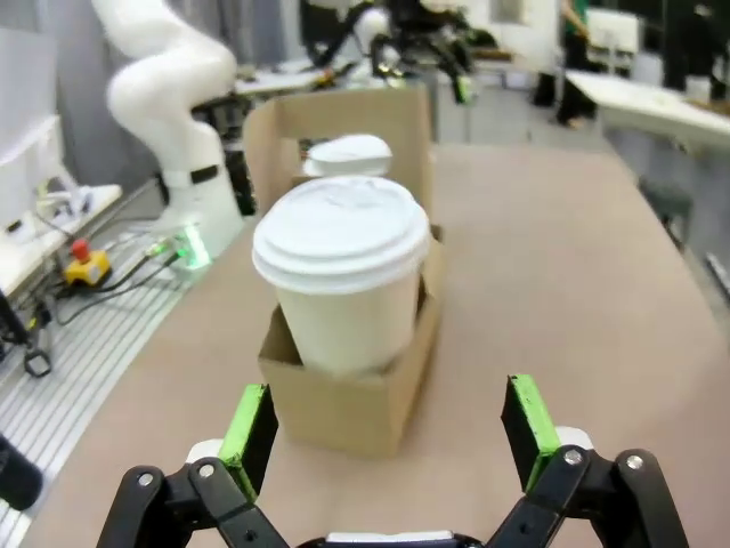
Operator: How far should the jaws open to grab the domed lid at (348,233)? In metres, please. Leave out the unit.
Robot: 0.084
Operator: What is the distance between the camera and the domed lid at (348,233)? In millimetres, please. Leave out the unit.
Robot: 183
